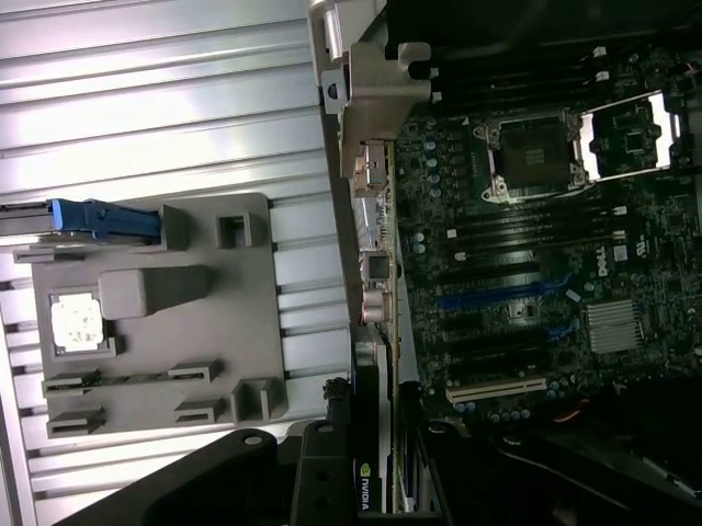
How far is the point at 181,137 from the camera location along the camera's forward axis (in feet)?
1.283

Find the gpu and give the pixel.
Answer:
(366, 488)

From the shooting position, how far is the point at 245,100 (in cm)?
38.9

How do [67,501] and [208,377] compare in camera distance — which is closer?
[208,377]

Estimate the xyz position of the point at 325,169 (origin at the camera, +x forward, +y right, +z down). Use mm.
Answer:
(392, -22, -90)

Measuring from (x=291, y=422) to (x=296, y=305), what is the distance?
0.110 m

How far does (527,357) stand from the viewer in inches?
15.06

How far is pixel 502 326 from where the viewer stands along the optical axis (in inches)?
15.06

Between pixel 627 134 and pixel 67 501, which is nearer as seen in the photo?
pixel 627 134

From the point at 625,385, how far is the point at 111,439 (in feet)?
1.567

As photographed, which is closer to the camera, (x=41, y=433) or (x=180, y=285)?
(x=180, y=285)

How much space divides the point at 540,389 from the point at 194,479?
364 mm

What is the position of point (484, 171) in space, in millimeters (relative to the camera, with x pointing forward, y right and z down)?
(376, 117, -85)

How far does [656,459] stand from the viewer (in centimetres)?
29.8

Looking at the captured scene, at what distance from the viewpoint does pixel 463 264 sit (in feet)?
1.241

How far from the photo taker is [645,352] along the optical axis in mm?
386

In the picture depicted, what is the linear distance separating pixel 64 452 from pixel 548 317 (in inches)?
18.38

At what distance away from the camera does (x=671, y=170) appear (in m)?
0.378
